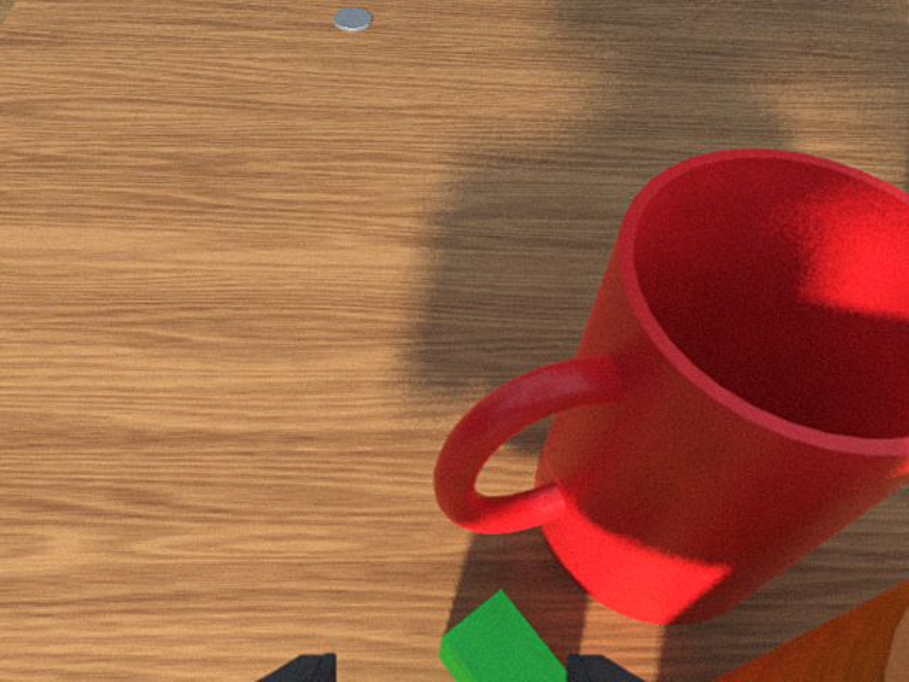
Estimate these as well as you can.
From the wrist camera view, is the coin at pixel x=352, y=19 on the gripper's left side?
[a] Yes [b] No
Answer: a
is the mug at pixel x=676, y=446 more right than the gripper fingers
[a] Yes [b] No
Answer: a
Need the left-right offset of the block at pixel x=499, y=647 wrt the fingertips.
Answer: 1.2 centimetres right
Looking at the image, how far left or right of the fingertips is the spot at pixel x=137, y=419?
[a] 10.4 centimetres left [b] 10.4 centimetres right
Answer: a
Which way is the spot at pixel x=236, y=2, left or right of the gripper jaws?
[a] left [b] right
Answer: a
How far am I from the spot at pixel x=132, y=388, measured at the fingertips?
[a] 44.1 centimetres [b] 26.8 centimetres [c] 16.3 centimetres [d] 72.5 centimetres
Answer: c
